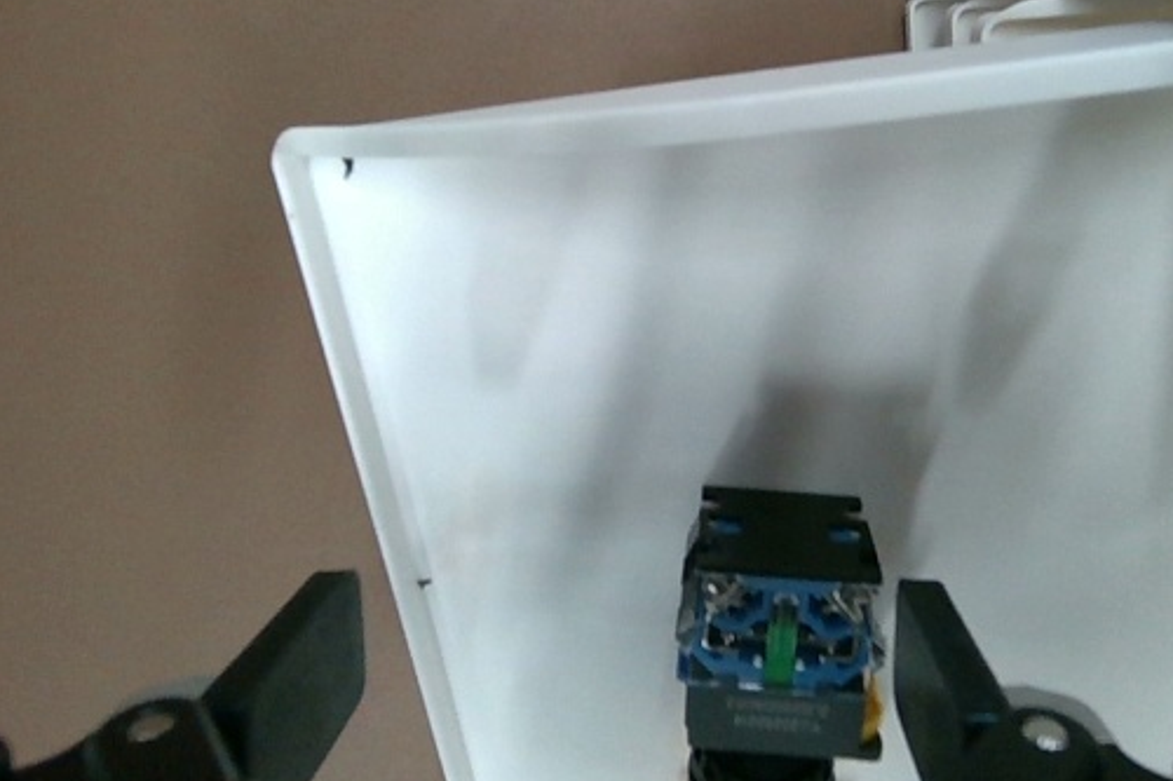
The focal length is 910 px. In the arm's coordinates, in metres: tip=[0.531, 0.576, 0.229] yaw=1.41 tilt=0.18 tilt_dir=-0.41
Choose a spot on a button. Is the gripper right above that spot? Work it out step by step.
Button: at (782, 625)
Where the gripper would land: (647, 517)
Gap right in the picture ~ 0.027 m
Gap up in the picture ~ -0.002 m
Picture right, in the arm's axes = (cos(yaw), sin(yaw)) = (cos(1.41), sin(1.41)) = (0.160, 0.987)
Picture up, in the arm's axes = (-sin(yaw), cos(yaw)) = (-0.987, 0.160)
Move = gap right * picture right + gap up * picture up = 0.027 * (0.160, 0.987) + (-0.002) * (-0.987, 0.160) = (0.006, 0.026) m
New position = tip + move = (0.531, 0.576) + (0.006, 0.026) = (0.537, 0.602) m
Length of the move = sqrt(0.006**2 + 0.026**2) = 0.027 m
Lined up (within 0.02 m)? 0.027 >= 0.02, so no
